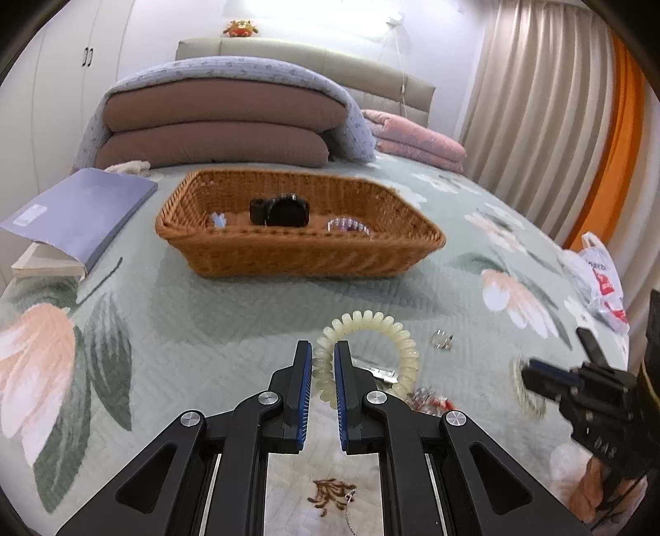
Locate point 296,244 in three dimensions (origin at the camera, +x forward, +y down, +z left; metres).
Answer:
(0.192, -0.029, 0.022)

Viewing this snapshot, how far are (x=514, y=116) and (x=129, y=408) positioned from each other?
2304mm

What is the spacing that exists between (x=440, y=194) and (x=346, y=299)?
2.115 feet

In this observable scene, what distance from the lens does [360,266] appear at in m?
0.248

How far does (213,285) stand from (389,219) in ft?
0.789

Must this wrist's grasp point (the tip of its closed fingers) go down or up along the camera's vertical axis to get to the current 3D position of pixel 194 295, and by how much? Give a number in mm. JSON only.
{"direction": "up", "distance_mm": 23}

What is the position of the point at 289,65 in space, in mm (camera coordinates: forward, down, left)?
(448, -529, 87)

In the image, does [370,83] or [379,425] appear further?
[370,83]

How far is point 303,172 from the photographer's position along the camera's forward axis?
0.331m

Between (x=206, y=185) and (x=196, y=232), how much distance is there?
6.53 inches

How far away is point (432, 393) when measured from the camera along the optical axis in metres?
0.173

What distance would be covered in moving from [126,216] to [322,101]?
52.7 centimetres

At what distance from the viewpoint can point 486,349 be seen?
22.3 cm

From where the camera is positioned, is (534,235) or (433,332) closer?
(433,332)

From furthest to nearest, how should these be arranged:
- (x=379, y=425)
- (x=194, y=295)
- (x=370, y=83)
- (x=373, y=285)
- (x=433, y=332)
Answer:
1. (x=370, y=83)
2. (x=373, y=285)
3. (x=433, y=332)
4. (x=194, y=295)
5. (x=379, y=425)

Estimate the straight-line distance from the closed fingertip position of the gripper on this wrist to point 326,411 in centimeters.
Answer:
5.6

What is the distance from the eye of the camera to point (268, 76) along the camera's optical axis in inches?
17.64

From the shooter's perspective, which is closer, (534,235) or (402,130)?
(534,235)

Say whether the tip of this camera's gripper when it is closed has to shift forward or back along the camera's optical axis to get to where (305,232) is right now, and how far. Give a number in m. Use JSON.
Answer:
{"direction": "forward", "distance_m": 0.065}

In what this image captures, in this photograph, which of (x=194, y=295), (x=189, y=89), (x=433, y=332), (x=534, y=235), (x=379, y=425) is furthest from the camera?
(x=534, y=235)

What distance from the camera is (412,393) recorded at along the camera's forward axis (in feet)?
0.560

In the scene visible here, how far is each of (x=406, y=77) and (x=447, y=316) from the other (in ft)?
6.465

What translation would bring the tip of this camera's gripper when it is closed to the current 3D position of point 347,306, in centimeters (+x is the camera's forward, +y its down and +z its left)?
(10.3, -1.2, -2.1)

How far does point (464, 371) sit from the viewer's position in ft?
0.644

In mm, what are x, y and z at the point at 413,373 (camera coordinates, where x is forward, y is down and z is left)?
(117, 46, -44)

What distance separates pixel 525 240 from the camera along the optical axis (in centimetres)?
61.7

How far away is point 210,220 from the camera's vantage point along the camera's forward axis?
0.287m
